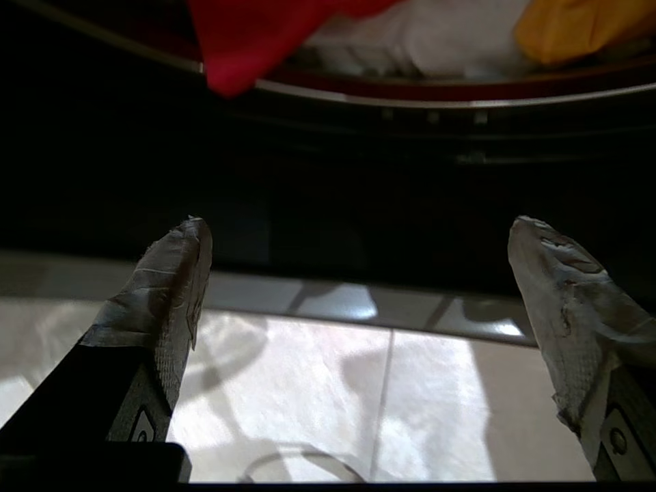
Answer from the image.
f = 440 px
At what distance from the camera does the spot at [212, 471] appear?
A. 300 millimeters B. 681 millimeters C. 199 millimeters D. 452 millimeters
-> B
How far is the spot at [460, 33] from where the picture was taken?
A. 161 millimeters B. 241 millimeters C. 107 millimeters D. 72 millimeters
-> B
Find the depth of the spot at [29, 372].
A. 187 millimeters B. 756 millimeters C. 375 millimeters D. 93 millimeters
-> B
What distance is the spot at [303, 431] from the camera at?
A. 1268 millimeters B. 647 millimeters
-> B
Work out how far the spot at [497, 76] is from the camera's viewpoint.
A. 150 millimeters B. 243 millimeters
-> B
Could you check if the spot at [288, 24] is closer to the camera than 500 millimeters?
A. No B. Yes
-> B
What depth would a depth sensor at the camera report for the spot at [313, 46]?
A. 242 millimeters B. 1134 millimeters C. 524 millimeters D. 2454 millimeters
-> A
